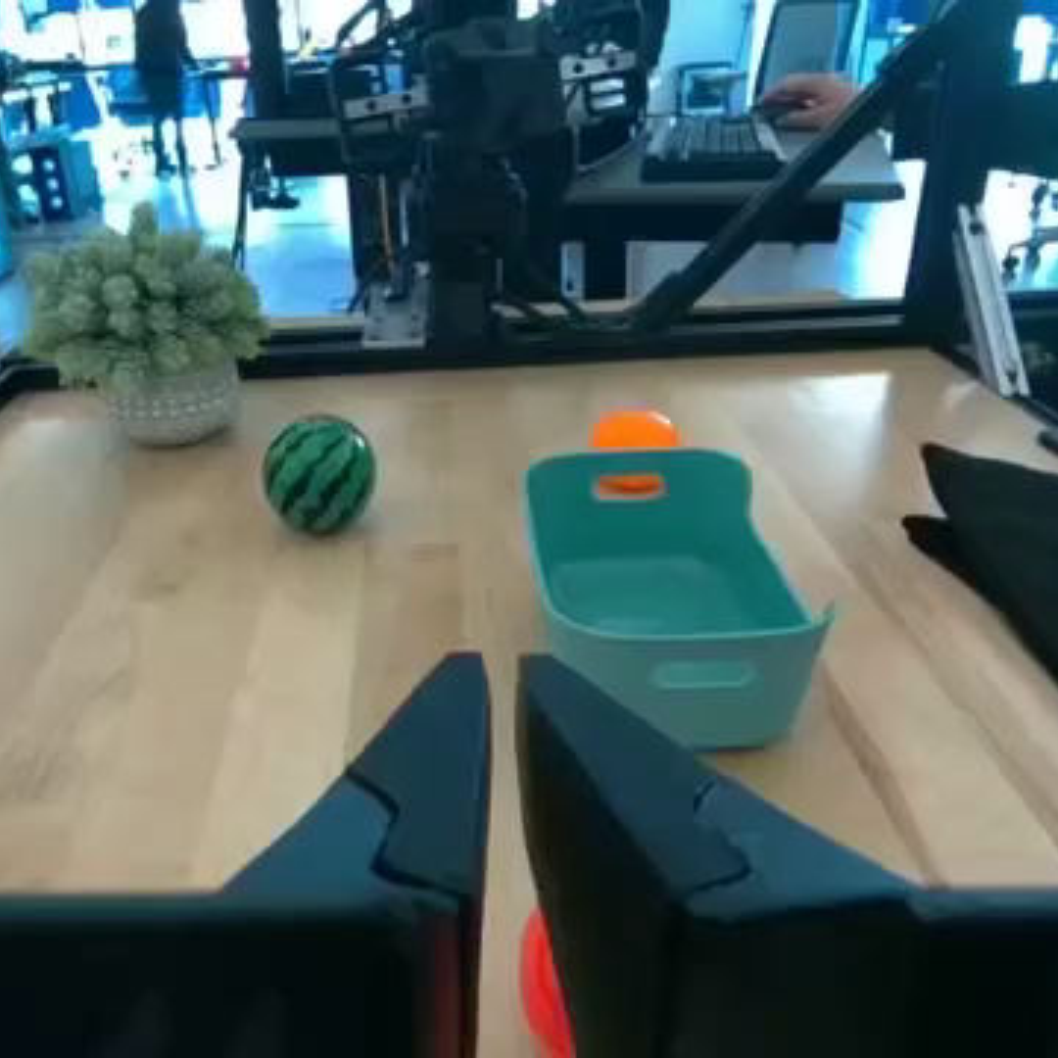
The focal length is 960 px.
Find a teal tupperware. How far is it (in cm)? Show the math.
Location: (709, 612)
Endpoints: (542, 607), (794, 592)
Size in the image = √((794 - 542)² + (607 - 592)²) = 252 px
Real size ≈ 11.2 cm
Distance from the camera = focal length · real size / size in the image = 960 · 11.2 / 252 = 42.7 cm
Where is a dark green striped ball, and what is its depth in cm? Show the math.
Location: (315, 468)
Endpoints: (318, 415), (318, 533)
Size in the image = 533 - 415 = 118 px
Real size ≈ 6.2 cm
Distance from the camera = focal length · real size / size in the image = 960 · 6.2 / 118 = 50.4 cm
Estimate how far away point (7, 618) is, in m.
0.461
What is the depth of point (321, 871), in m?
0.060
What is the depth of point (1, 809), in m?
0.346
